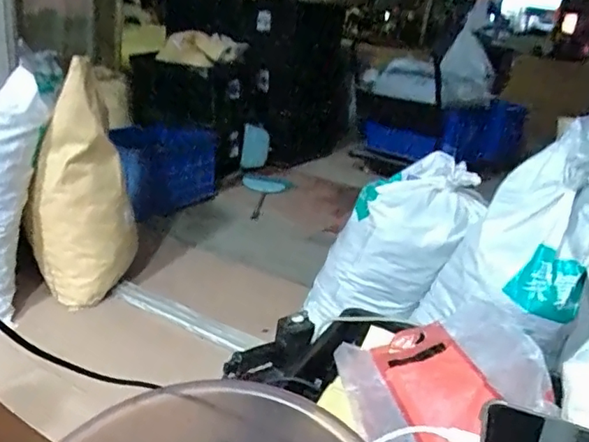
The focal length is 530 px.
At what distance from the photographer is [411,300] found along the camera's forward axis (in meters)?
1.209

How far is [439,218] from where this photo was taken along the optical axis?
3.812 ft

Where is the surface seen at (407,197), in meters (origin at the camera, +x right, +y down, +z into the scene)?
(0.254, -0.053, 1.214)

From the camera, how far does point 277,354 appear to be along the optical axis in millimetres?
1063

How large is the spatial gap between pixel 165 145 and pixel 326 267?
1.555 metres

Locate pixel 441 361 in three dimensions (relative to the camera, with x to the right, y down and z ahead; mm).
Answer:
(230, 221, 851)

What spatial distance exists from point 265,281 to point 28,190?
794mm

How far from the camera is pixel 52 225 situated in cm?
149.7

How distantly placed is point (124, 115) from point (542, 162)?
209.7cm

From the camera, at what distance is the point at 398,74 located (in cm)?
281.0

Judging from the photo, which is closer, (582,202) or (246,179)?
(582,202)

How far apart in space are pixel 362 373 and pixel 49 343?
3.086ft

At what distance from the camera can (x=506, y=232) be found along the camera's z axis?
1031mm

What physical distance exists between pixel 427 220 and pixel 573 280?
0.311 metres

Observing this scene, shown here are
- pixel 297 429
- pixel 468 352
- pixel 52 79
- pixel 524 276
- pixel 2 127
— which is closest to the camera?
pixel 297 429

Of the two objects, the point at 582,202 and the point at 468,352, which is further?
the point at 582,202

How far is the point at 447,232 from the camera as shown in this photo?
45.30 inches

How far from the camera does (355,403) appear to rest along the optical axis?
81.4 centimetres

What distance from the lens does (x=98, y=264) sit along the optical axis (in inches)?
60.04

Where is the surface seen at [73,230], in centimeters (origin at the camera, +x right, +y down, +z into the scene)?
(-63.0, 2.8, 149.5)

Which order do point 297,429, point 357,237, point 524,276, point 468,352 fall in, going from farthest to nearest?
point 357,237, point 524,276, point 468,352, point 297,429

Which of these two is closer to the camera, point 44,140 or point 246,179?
point 44,140

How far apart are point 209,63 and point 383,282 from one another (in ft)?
6.438
